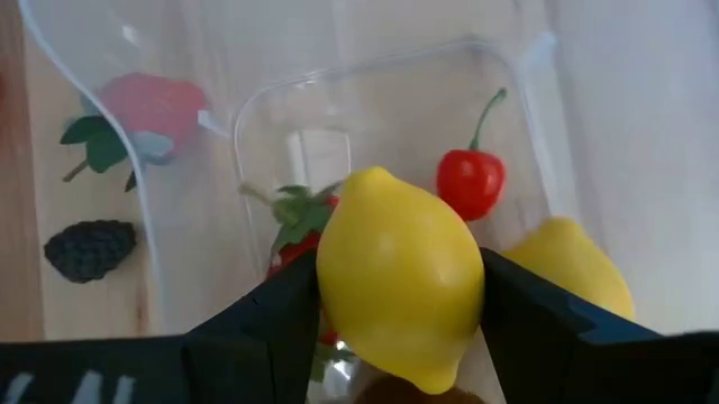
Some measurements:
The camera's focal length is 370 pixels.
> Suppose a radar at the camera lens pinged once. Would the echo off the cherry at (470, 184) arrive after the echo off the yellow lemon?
yes
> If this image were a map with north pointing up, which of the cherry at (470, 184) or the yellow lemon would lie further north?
the cherry
